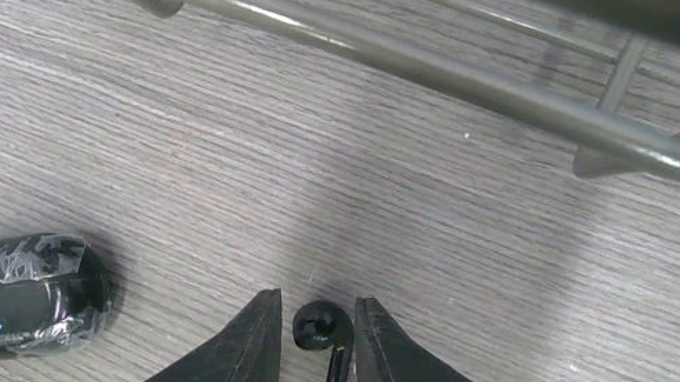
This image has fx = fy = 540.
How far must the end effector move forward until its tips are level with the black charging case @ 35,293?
Around 0.4 inches forward.
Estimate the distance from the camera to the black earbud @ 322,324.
Approximately 6.2 inches.
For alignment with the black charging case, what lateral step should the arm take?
Roughly 3.3 inches to the left for the black charging case.
